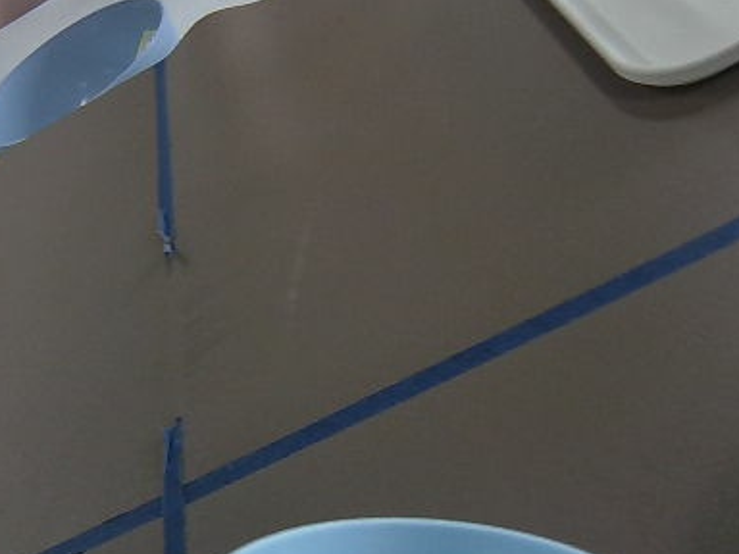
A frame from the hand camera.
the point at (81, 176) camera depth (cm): 58.9
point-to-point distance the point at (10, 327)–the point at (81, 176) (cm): 13.2
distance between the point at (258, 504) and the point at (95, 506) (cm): 8.3
